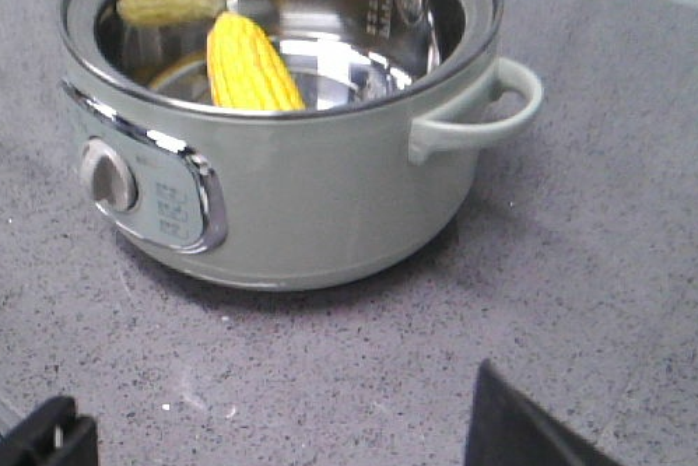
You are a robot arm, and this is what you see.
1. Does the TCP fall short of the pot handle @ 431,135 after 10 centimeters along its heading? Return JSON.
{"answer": true}
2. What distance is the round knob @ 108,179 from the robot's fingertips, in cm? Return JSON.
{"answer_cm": 25.6}
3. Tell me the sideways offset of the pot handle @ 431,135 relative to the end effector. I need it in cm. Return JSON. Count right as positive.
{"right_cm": 7.1}
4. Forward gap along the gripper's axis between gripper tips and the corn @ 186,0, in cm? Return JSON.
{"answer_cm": 37.7}
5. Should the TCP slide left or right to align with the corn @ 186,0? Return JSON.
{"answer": "left"}
